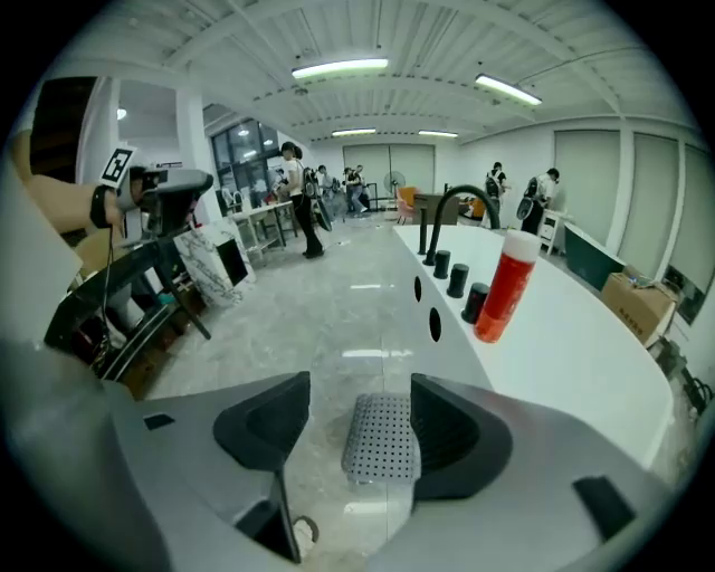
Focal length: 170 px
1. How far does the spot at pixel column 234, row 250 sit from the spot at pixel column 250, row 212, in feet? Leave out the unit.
2.5
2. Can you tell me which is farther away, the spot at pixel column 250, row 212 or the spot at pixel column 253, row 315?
spot at pixel column 250, row 212
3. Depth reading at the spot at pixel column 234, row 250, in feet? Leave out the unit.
4.8
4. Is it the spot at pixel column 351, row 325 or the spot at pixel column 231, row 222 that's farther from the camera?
spot at pixel column 231, row 222
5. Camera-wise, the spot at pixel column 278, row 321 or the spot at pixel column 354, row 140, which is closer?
spot at pixel column 278, row 321
